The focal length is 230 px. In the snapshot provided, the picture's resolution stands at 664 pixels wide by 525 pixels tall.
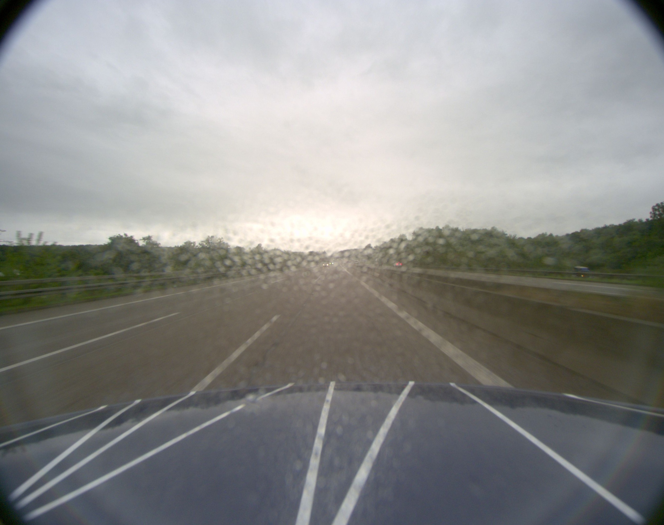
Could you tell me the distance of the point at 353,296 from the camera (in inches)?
419

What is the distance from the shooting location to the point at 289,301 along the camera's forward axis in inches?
409

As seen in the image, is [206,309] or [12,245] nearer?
[206,309]

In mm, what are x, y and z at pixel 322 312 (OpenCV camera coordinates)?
(-360, 1594, 7783)

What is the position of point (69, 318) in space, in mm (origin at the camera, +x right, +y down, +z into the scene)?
(-9265, 1880, 8189)

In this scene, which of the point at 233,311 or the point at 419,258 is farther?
the point at 419,258

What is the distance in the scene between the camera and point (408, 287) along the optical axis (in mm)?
10738

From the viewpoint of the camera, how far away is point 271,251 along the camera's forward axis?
62.8m

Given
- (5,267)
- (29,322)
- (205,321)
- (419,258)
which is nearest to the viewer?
(205,321)

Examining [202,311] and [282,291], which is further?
[282,291]

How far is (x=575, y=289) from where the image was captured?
44.6ft

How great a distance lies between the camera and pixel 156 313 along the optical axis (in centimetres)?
862

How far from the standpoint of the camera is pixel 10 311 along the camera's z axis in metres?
8.95

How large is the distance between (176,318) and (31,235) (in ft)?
69.8

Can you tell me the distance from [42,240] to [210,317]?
2242 centimetres

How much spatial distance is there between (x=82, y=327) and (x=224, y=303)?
14.0 feet

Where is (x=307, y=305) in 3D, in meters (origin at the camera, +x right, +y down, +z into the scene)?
(-1.03, 1.58, 9.17)

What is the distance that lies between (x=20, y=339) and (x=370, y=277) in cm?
1889

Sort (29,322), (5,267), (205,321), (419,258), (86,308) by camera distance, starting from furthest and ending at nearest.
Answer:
(419,258), (5,267), (86,308), (29,322), (205,321)

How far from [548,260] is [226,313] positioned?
10536 centimetres

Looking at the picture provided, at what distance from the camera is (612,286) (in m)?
16.0

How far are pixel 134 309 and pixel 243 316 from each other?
5.60 meters

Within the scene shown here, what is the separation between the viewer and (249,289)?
15441 millimetres
